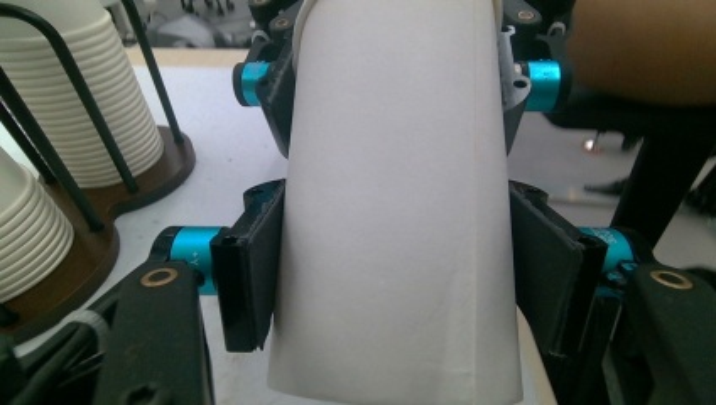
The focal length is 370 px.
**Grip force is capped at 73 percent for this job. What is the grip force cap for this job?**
73 percent

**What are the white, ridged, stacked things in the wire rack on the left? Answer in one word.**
Cups

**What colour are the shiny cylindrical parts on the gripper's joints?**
Bright blue

**Could you estimate how far the cup @ (397, 210) is from the camera? No need to be exact. Use a full sentence.**
The depth of the cup @ (397, 210) is 82 mm.

**Quick check: how far is the cup @ (397, 210) from the surface at (331, 201)? No need to be exact. Use a full sentence.**
The distance of the cup @ (397, 210) from the surface at (331, 201) is about 15 mm.

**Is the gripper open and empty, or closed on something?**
Closed on something

